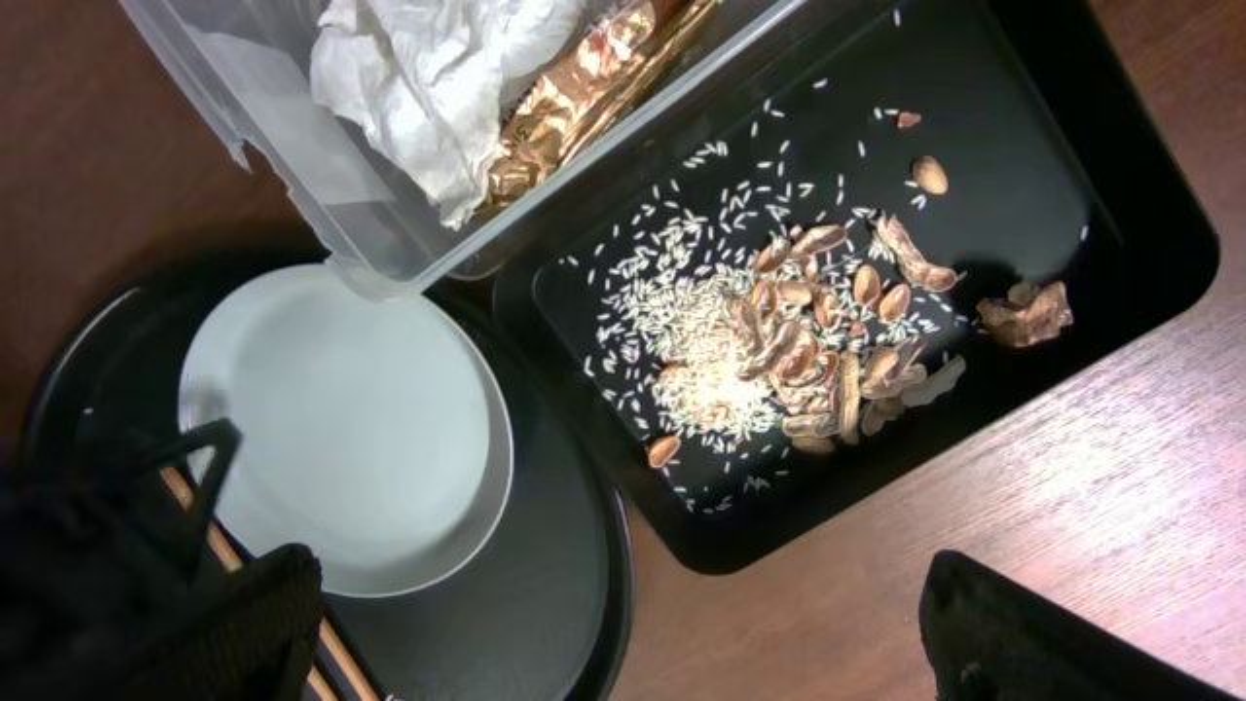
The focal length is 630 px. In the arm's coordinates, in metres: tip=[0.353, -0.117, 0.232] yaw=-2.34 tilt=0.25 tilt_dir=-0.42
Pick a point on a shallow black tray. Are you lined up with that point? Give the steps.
Shallow black tray: pixel (993, 156)
Where the gripper would land: (660, 326)
Offset right in the image ≈ 0.159 m
Offset up in the image ≈ 0.087 m
Image right, in the arm's axes = (cos(yaw), sin(yaw)) = (cos(-2.34), sin(-2.34)) = (-0.696, -0.718)
Image up, in the arm's axes = (-sin(yaw), cos(yaw)) = (0.718, -0.696)
Move = offset right * image right + offset up * image up = 0.159 * (-0.696, -0.718) + 0.087 * (0.718, -0.696) = (-0.048, -0.175) m
Target = tip + move = (0.353, -0.117) + (-0.048, -0.175) = (0.305, -0.292) m
Distance to move = sqrt((-0.048)^2 + (-0.175)^2) = 0.181 m
Lined up (within 0.02 m)? 0.181 >= 0.02, so no
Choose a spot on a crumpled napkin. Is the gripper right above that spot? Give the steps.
Crumpled napkin: pixel (439, 78)
Where the gripper would land: (660, 326)
Offset right in the image ≈ -0.095 m
Offset up in the image ≈ 0.113 m
Image right, in the arm's axes = (cos(yaw), sin(yaw)) = (cos(-2.34), sin(-2.34)) = (-0.696, -0.718)
Image up, in the arm's axes = (-sin(yaw), cos(yaw)) = (0.718, -0.696)
Move = offset right * image right + offset up * image up = -0.095 * (-0.696, -0.718) + 0.113 * (0.718, -0.696) = (0.147, -0.010) m
Target = tip + move = (0.353, -0.117) + (0.147, -0.010) = (0.500, -0.127) m
Distance to move = sqrt(0.147^2 + (-0.010)^2) = 0.147 m
Lined up (within 0.02 m)? 0.147 >= 0.02, so no
